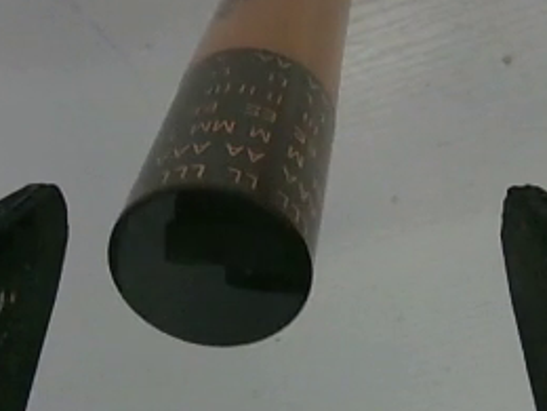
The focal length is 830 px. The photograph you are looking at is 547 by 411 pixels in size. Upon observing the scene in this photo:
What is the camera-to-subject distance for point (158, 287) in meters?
0.125

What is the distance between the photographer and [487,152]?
0.236 meters

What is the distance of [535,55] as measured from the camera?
21.6 centimetres

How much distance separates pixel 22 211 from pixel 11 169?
0.140 m

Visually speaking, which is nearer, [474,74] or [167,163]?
[167,163]

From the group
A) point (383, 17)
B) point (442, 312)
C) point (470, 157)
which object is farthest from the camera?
point (442, 312)

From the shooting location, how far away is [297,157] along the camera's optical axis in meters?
0.129

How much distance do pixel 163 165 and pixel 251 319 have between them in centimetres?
2.6

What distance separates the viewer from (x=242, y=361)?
11.82 inches

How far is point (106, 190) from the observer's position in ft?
0.866

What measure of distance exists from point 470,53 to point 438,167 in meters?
0.038

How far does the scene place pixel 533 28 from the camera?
0.211m

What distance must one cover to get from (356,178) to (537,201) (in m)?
0.119

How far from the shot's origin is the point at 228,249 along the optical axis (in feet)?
0.390

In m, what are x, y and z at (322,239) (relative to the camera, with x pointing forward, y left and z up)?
(0.263, -0.016, -0.010)

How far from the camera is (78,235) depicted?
0.907 feet

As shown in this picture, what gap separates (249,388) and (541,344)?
7.59 inches

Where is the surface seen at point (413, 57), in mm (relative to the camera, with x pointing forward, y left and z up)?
(221, -38, 40)

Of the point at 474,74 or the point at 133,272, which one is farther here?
the point at 474,74

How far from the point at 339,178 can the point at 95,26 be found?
0.084 m

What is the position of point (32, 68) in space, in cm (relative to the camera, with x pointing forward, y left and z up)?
(24.1, 7.0, 4.0)

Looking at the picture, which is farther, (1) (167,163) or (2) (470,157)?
(2) (470,157)

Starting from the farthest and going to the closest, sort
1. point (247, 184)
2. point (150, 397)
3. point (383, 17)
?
point (150, 397)
point (383, 17)
point (247, 184)
